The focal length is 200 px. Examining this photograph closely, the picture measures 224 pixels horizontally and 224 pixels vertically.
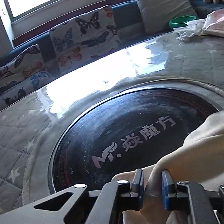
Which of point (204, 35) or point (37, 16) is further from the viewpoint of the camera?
point (37, 16)

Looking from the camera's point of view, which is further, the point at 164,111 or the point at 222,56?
the point at 222,56

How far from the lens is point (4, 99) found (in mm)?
1439

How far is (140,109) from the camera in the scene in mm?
285

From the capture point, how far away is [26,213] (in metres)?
0.068

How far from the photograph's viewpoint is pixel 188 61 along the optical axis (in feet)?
1.179

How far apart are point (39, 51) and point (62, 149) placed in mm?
1574

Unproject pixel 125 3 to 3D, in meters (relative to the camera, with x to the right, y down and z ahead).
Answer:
(0.090, -1.096, 1.766)

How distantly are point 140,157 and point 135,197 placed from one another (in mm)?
112

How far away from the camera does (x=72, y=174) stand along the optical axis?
226 millimetres

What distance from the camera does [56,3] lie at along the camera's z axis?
2.118 m

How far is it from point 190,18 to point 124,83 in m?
1.612

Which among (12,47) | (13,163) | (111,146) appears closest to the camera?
(111,146)

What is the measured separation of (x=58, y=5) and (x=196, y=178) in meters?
2.550

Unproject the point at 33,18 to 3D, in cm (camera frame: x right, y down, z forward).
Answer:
(-102.0, -114.4, 208.8)

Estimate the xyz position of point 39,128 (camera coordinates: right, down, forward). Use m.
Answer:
(-0.132, 0.027, 0.337)

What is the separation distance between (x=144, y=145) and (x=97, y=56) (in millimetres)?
1545

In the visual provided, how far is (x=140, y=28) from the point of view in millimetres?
1838

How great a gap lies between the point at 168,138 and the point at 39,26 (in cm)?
217.6

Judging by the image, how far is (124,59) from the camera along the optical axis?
1.523 ft

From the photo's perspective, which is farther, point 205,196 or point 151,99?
point 151,99

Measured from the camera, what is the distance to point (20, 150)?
302mm

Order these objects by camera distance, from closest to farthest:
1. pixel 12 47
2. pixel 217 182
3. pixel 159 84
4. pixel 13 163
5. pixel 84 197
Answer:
1. pixel 84 197
2. pixel 217 182
3. pixel 13 163
4. pixel 159 84
5. pixel 12 47
